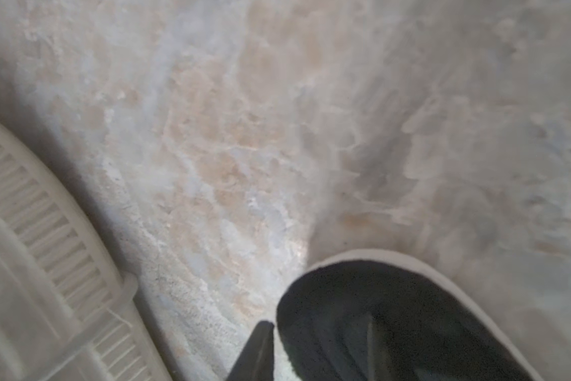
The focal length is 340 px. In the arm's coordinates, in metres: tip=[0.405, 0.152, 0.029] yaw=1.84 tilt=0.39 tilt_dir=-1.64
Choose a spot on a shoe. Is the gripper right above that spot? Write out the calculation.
Shoe: pixel (453, 379)
Going straight down, the gripper lands at: (328, 321)
Offset right in the image ~ 0.036 m
Offset up in the image ~ -0.006 m
Image right, in the arm's axes = (cos(yaw), sin(yaw)) = (cos(1.84), sin(1.84)) = (-0.266, 0.964)
Image up, in the arm's axes = (-sin(yaw), cos(yaw)) = (-0.964, -0.266)
Move = offset right * image right + offset up * image up = 0.036 * (-0.266, 0.964) + (-0.006) * (-0.964, -0.266) = (-0.004, 0.036) m
Target = tip + move = (0.405, 0.152) + (-0.004, 0.036) = (0.401, 0.188) m
Length of the move = sqrt((-0.004)**2 + 0.036**2) = 0.036 m
Lined up (within 0.02 m)? 0.036 >= 0.02, so no
